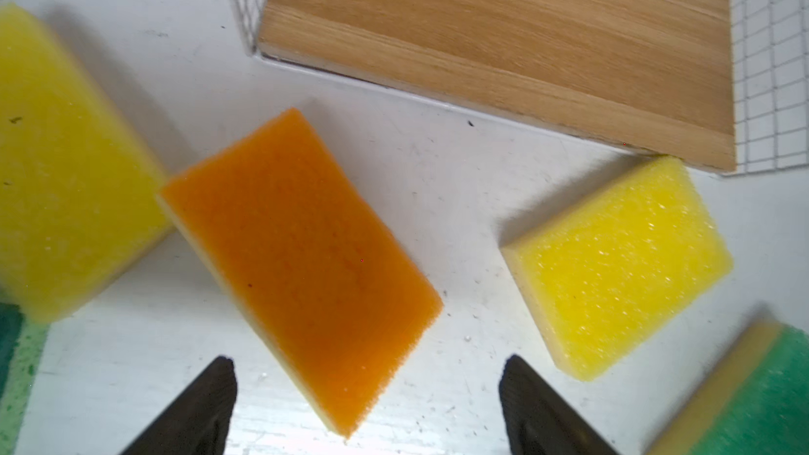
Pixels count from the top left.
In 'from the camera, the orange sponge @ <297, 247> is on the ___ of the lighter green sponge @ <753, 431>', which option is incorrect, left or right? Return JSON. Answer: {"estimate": "right"}
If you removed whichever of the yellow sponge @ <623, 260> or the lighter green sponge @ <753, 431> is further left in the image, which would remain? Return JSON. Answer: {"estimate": "the lighter green sponge"}
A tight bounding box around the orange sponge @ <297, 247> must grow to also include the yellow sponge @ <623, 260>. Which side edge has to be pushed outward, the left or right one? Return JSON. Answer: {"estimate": "right"}
